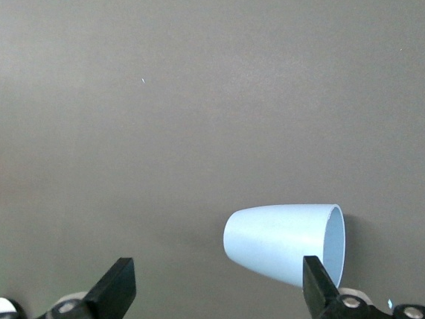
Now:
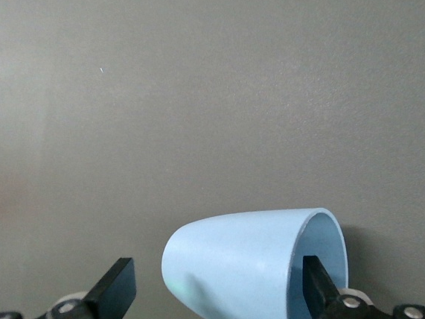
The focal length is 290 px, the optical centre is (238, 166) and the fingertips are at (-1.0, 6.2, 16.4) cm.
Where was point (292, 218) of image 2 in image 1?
[317, 212]
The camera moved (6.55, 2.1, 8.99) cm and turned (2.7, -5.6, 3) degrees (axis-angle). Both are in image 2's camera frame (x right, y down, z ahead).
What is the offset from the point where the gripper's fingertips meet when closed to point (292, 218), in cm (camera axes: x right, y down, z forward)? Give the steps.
Match in image 1: (317, 212)
Lens distortion: small
With the camera's turn undone = (317, 212) rotated by (-2.7, 5.6, -3) degrees = (352, 223)
Shift in x = 352 - 292 = 60 px
Pixels from centre = 352 - 238 = 114 px
Depth = (focal length · move right - pixels from centre · move ahead) / shift = (290 · 6.55 - 114 · 8.99) / 60 = (1899.5 - 1024.86) / 60 = 874.64 / 60 = 14.6 cm
Right of the camera = (x - centre x) · depth / focal length = (292 - 238) · 14.6 / 290 = 2.7 cm
Down from the camera = (y - centre y) · depth / focal length = (218 - 166) · 14.6 / 290 = 2.6 cm
From the fingertips = (right, down, depth) - fingertips = (2.7, 2.6, 14.6) - (-1.0, 6.2, 16.4) = (3.7, -3.6, -1.8) cm
Between the fingers? no
